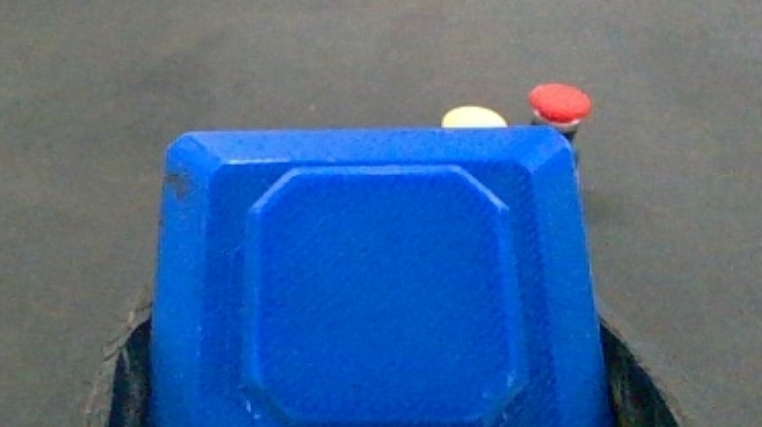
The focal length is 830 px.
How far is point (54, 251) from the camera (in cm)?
53.9
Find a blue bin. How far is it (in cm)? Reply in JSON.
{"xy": [378, 413], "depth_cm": 7.5}
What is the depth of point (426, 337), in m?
0.077
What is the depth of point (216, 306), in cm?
7.9
